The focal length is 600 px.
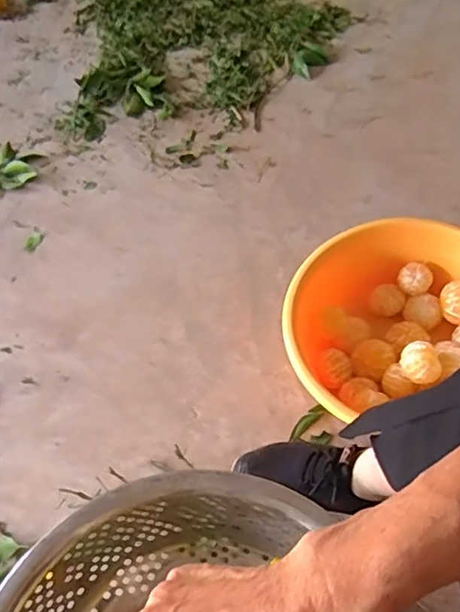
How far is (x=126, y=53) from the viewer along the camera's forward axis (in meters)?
1.26

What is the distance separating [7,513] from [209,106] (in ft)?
2.61

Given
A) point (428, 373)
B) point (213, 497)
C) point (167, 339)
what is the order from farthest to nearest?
point (167, 339) > point (428, 373) > point (213, 497)

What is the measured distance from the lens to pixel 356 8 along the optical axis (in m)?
1.30

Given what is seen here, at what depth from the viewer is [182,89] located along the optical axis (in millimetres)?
1209

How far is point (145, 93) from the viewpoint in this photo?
1.19 m

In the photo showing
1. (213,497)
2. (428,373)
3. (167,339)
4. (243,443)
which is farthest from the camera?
(167,339)

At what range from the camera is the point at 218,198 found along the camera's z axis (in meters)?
1.04

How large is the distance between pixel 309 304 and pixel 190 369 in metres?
0.20

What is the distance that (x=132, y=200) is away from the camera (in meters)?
1.07

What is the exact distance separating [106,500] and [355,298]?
0.44 metres

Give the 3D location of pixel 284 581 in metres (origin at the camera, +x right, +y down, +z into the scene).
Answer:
(0.024, 0.119, 0.250)

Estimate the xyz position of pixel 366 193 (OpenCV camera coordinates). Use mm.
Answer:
(232, -188, 1012)

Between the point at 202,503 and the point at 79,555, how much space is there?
0.472 feet

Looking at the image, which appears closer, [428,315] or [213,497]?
[213,497]

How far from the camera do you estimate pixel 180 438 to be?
0.80m

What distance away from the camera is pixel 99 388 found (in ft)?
2.82

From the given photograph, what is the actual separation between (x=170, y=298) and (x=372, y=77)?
23.84 inches

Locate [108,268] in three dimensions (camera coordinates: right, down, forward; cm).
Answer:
(-19.3, -5.7, 98.4)

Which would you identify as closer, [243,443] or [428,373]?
[428,373]

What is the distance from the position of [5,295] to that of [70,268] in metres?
0.11

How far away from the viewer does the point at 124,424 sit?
82.2cm

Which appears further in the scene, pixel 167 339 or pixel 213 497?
pixel 167 339
